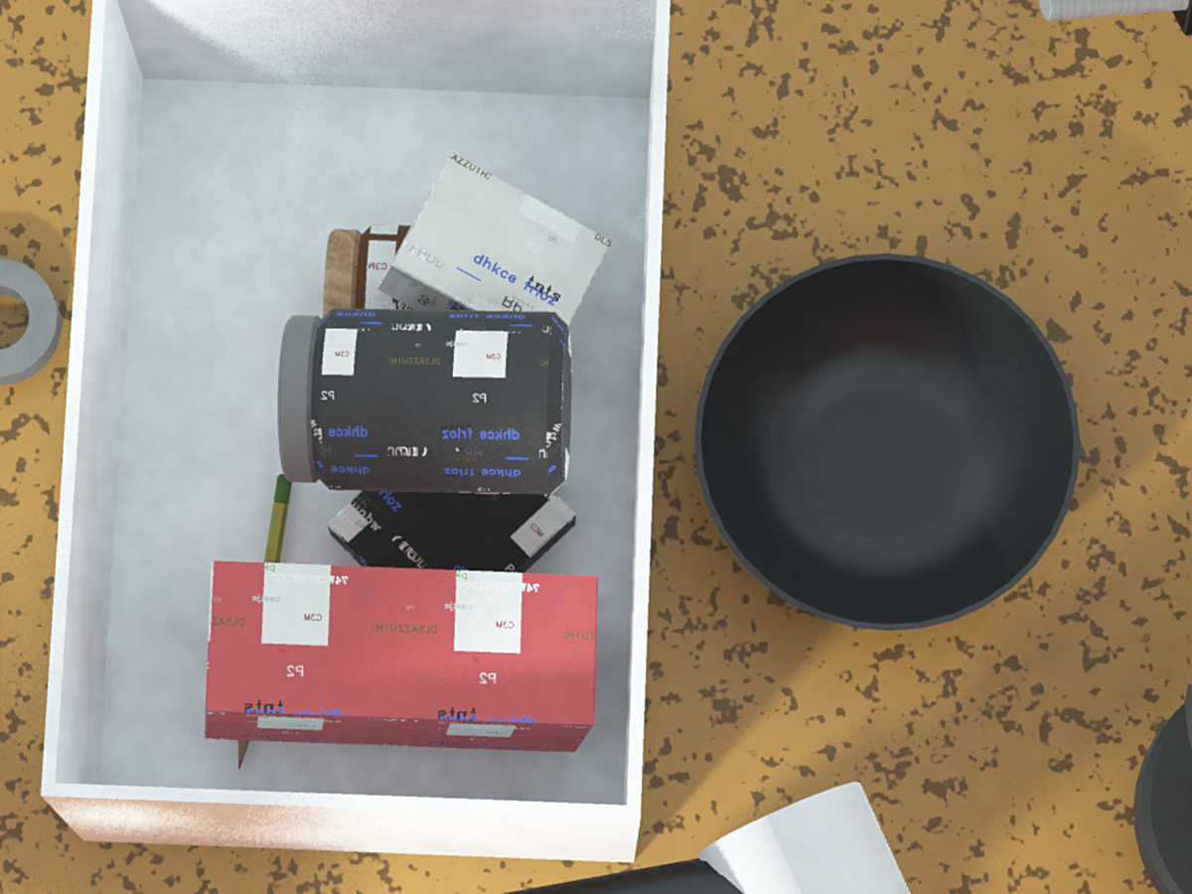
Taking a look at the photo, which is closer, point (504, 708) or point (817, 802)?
point (817, 802)

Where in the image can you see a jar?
(426, 400)

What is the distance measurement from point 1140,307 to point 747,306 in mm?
191

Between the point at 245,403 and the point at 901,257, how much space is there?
1.060 ft

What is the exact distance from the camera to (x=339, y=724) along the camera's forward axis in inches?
76.23

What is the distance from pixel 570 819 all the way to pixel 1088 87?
483 mm

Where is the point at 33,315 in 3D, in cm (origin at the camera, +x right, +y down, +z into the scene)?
(-27.0, -6.3, 205.9)

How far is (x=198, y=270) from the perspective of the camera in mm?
2080

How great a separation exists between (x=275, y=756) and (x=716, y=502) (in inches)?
9.51

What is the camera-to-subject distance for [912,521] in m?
2.057

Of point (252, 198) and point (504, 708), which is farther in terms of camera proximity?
point (252, 198)

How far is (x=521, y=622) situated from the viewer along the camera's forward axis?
1.923 meters

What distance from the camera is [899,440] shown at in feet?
6.774

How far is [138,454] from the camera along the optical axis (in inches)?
81.16

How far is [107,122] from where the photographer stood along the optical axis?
1.960 meters

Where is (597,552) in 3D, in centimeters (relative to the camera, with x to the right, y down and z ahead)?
(0.1, 5.1, 205.3)

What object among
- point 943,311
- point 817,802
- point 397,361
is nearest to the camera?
point 817,802

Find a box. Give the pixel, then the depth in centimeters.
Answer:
(492,249), 196.8 centimeters

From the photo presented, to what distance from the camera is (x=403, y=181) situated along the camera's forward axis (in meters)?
2.090
